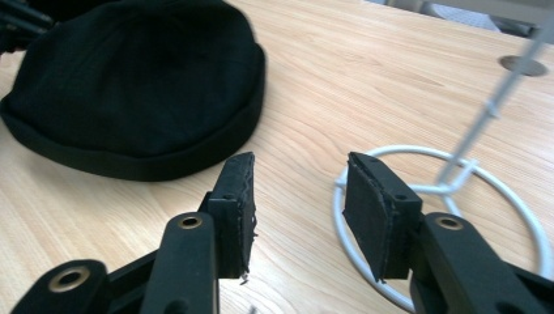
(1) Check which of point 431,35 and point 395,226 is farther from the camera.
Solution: Out of point 431,35 and point 395,226, the one further from the camera is point 431,35.
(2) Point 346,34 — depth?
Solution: Measured from the camera, point 346,34 is 38.8 cm away.
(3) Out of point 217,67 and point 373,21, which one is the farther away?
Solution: Looking at point 217,67 and point 373,21, the one further back is point 373,21.
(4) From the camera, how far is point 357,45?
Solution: The picture puts point 357,45 at a depth of 36.8 cm.
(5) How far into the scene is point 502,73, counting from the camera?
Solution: Point 502,73 lies at roughly 31.7 cm from the camera.
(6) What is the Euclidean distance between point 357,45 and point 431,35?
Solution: Point 357,45 and point 431,35 sit about 11.1 cm from each other.
